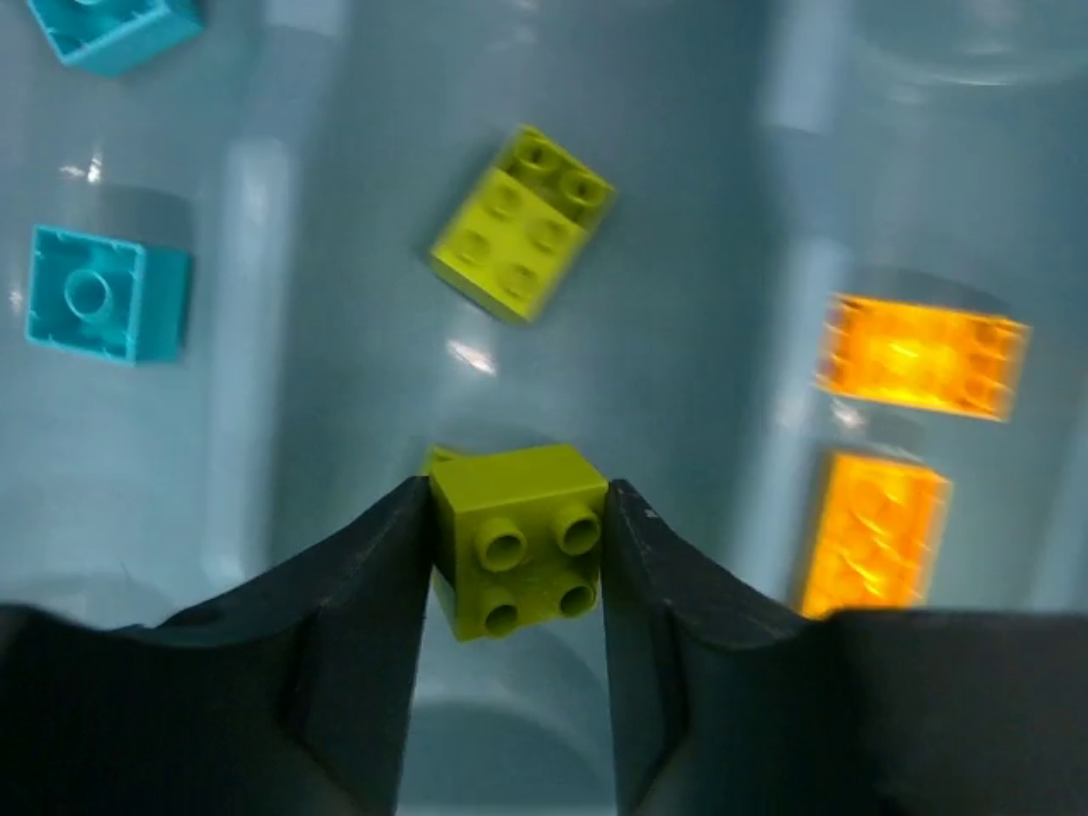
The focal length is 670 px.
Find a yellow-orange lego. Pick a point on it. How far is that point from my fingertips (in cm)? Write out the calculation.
Where the fingertips would meet: pixel (512, 494), depth ≈ 14.9 cm
Yellow-orange lego: pixel (881, 519), depth ≈ 21.8 cm
Forward = object depth - fingertip depth = 21.8 - 14.9 = 6.9 cm
Right of the fingertips ≈ 11.9 cm
Down from the fingertips ≈ 1.6 cm
Distance = √(forward² + right² + down²) = √(6.9² + 11.9² + 1.6²) = 13.8 cm
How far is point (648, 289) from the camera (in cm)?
20.5
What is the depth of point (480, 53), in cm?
18.8
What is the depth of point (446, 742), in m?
0.214
